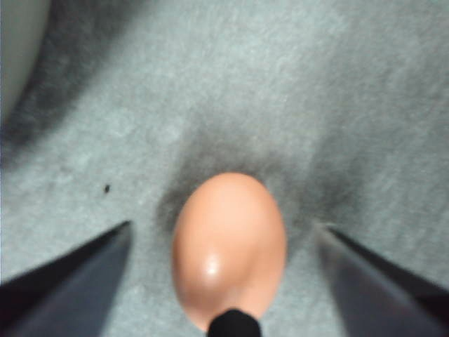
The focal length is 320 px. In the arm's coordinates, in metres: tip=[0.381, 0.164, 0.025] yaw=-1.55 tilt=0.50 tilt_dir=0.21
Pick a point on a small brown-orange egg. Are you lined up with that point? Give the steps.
Small brown-orange egg: at (229, 246)
Going straight down, the gripper lands at: (229, 228)
Gap right in the image ≈ 0.002 m
Gap up in the image ≈ -0.004 m
Image right, in the arm's axes = (cos(yaw), sin(yaw)) = (cos(-1.55), sin(-1.55)) = (0.021, -1.000)
Image up, in the arm's axes = (-sin(yaw), cos(yaw)) = (1.000, 0.021)
Move = gap right * image right + gap up * image up = 0.002 * (0.021, -1.000) + (-0.004) * (1.000, 0.021) = (-0.004, -0.002) m
Target = tip + move = (0.381, 0.164) + (-0.004, -0.002) = (0.377, 0.162) m
Length of the move = sqrt((-0.004)^2 + (-0.002)^2) = 0.004 m
Lined up (within 0.02 m)? 0.004 < 0.02, so yes
